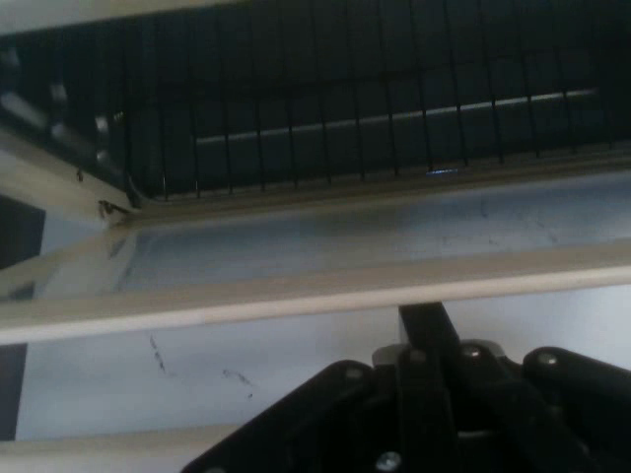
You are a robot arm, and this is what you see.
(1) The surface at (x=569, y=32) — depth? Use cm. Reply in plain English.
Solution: From the lens, the surface at (x=569, y=32) is about 43.0 cm away.
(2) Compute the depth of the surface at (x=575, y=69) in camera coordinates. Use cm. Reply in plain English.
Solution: In this image, the depth of the surface at (x=575, y=69) is roughly 43.2 cm.
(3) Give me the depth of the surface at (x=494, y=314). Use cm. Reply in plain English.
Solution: The camera is separated from the surface at (x=494, y=314) by 43.6 cm.
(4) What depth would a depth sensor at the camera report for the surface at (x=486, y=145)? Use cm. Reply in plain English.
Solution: Seen from the camera, the surface at (x=486, y=145) lies at a depth of 43.6 cm.
